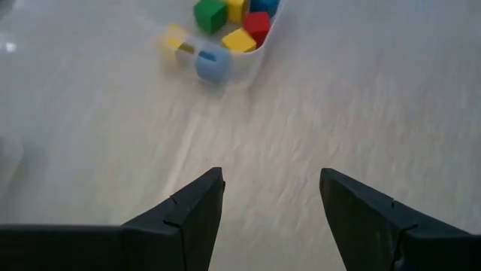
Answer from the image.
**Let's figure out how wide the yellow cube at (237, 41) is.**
~3cm

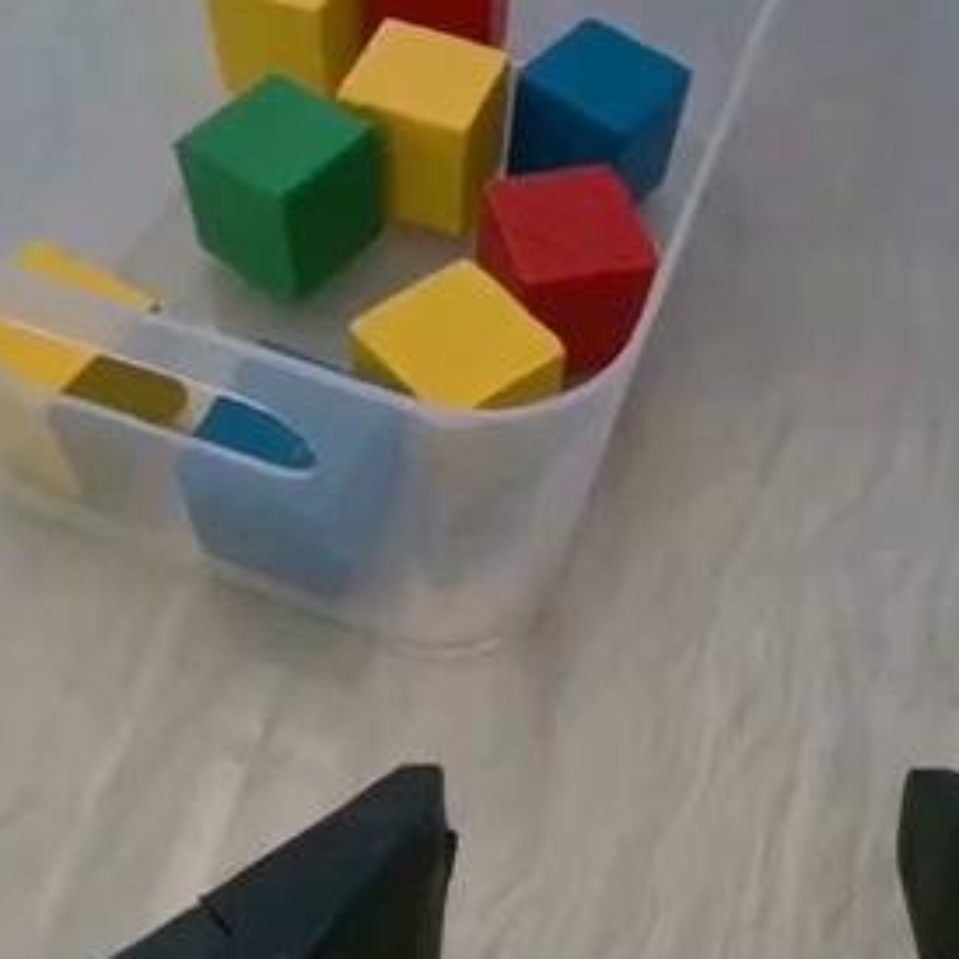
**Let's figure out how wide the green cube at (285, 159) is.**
~5cm

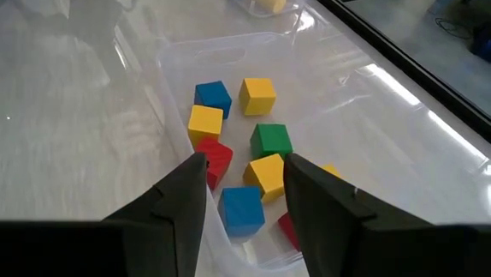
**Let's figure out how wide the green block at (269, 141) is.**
~4cm

